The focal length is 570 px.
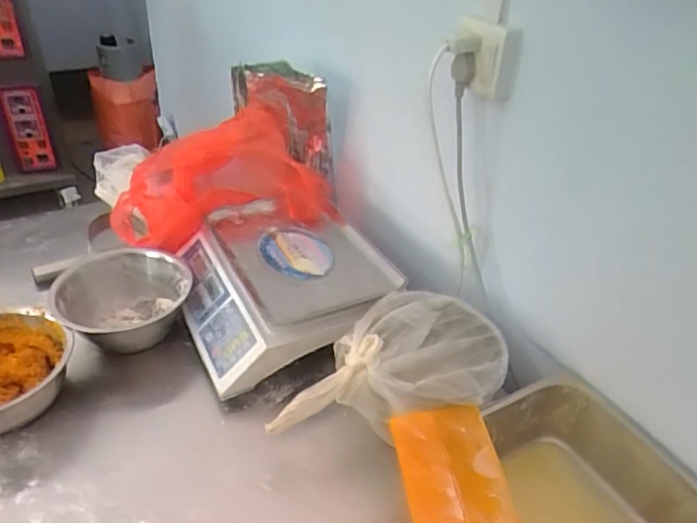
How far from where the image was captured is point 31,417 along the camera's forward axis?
2.564 feet

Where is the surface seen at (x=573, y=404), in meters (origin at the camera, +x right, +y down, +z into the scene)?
(0.289, 0.184, 0.729)

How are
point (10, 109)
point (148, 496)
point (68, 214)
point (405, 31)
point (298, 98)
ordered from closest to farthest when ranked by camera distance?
point (148, 496), point (405, 31), point (298, 98), point (68, 214), point (10, 109)

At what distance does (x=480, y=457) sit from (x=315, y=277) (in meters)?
0.382

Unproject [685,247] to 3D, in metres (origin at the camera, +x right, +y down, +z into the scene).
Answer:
(0.482, -0.020, 0.814)

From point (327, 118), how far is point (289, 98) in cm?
8.2

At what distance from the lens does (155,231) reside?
3.304 ft

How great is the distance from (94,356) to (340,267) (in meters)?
0.420

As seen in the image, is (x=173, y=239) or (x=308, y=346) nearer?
(x=308, y=346)

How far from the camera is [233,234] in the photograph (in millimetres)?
1006

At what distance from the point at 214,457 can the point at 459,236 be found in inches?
17.99

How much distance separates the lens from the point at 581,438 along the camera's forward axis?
731 millimetres

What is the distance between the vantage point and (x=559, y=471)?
2.428 ft

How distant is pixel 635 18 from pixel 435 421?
0.550m

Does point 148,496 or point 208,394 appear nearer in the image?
point 148,496

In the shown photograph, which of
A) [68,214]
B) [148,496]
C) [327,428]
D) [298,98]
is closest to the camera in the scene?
[148,496]

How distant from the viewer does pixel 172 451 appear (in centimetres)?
75.8

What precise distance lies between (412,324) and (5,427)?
563mm

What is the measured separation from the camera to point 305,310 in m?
0.849

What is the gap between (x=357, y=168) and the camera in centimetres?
112.6

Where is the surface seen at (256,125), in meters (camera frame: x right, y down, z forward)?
(-0.167, -0.246, 1.030)

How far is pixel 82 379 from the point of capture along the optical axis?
89.2 centimetres
